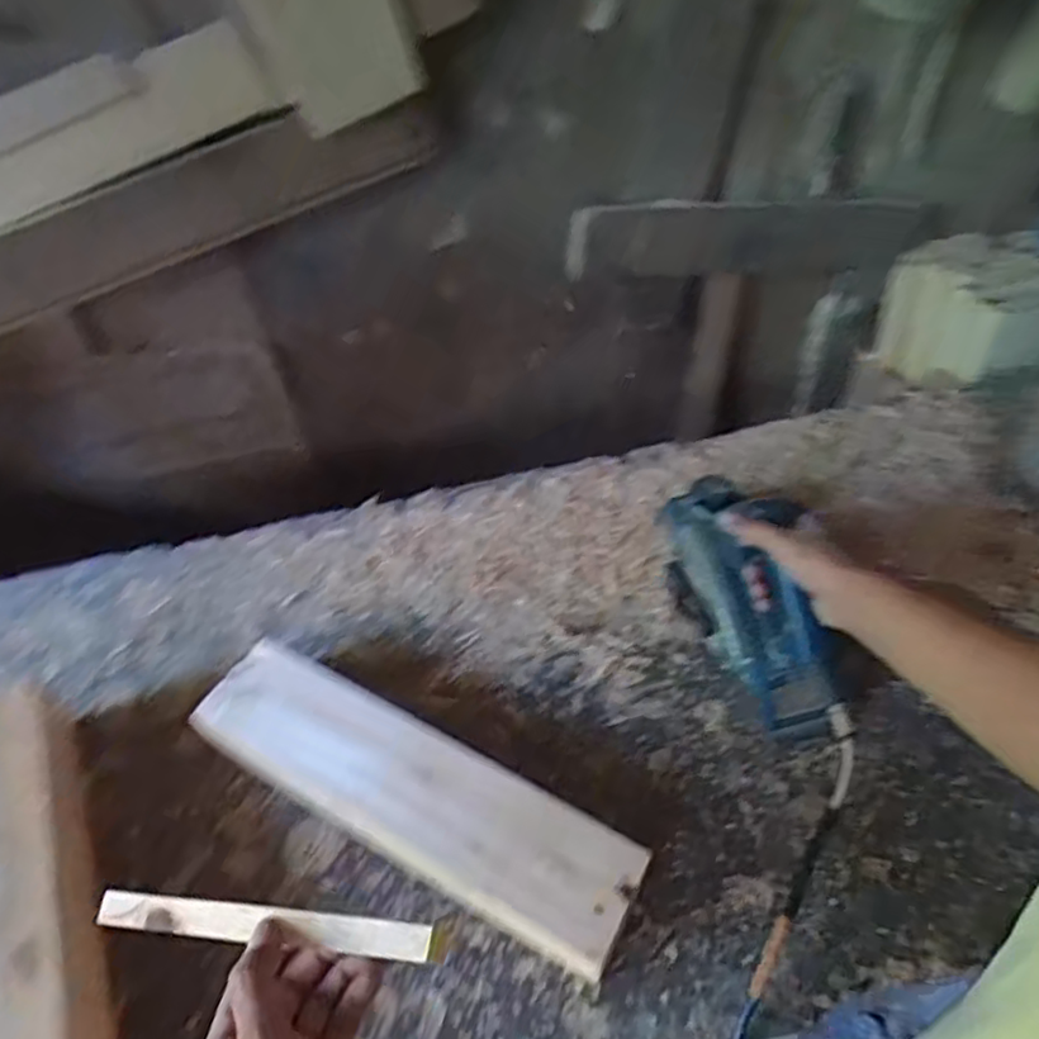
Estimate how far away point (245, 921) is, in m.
0.404
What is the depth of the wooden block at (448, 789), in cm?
64.8
